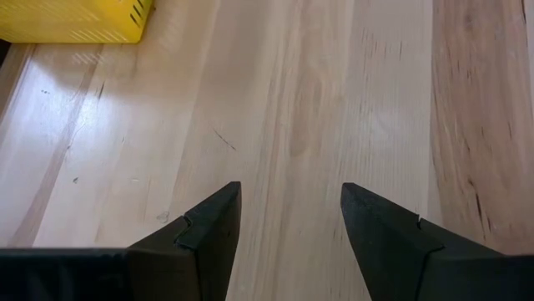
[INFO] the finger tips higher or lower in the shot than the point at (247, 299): higher
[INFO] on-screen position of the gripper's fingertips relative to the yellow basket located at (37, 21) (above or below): below
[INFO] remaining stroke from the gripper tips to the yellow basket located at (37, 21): 3.9 in
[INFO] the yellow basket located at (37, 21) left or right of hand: left
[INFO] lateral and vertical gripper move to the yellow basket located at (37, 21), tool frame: left: 6.5 in, then up: 3.0 in
